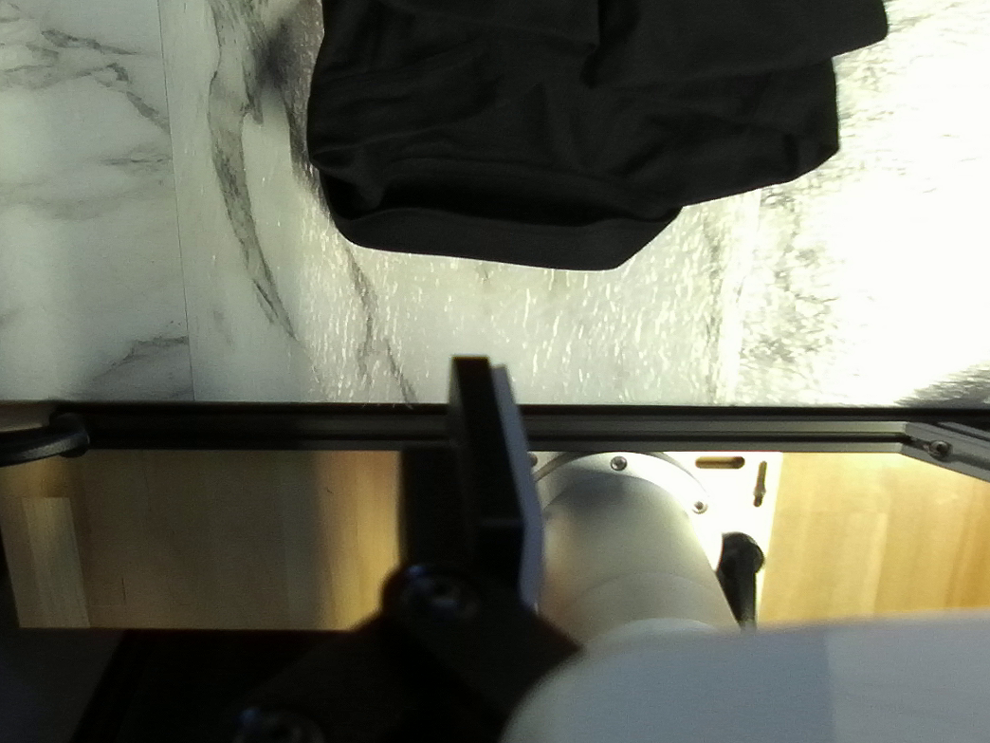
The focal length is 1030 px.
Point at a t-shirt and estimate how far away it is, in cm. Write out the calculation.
Location: (595, 18)
Endpoints: (315, 68), (831, 68)
Size in the image = 831 - 315 = 516 px
Real size: about 24.9 cm
Distance = focal length * real size / size in the image = 1030 * 24.9 / 516 = 49.7 cm
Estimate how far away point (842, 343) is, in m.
0.561
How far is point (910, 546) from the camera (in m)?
0.611
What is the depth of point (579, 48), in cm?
48.9
